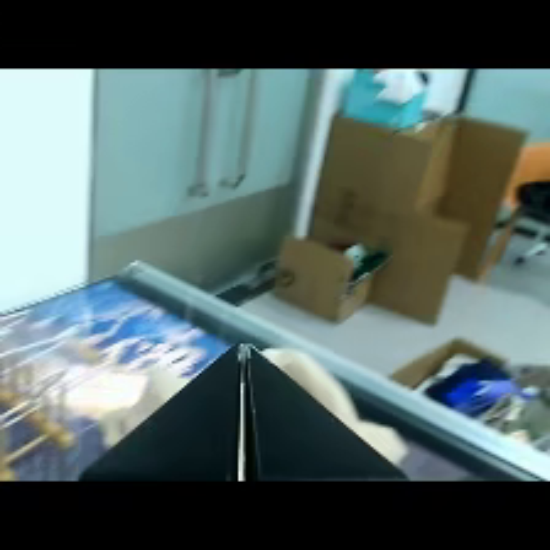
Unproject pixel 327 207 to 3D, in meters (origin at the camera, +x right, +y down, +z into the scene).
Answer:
(0.373, -0.403, 2.336)

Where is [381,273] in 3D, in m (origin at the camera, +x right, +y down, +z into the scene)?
(0.597, -0.127, 2.336)

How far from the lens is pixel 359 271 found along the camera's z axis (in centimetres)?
225.1

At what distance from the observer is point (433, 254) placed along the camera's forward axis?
2219 mm

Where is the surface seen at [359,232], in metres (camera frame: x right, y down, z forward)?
(0.501, -0.298, 2.315)

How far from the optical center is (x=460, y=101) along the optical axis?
2658 millimetres

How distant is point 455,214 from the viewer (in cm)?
262.5

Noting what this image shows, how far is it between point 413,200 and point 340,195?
0.292 meters

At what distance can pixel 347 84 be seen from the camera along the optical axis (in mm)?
2114

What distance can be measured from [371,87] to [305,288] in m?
0.788

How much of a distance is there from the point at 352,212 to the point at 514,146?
796mm

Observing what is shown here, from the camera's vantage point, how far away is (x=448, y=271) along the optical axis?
2.216 metres

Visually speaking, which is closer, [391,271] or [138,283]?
[138,283]

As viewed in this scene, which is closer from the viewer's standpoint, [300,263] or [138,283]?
[138,283]

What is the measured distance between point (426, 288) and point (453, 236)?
237 mm

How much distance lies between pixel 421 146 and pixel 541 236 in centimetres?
138.4

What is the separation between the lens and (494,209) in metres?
2.552

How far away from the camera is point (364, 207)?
2.268 m

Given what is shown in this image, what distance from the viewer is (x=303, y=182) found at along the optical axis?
7.490ft

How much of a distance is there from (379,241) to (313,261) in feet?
1.036
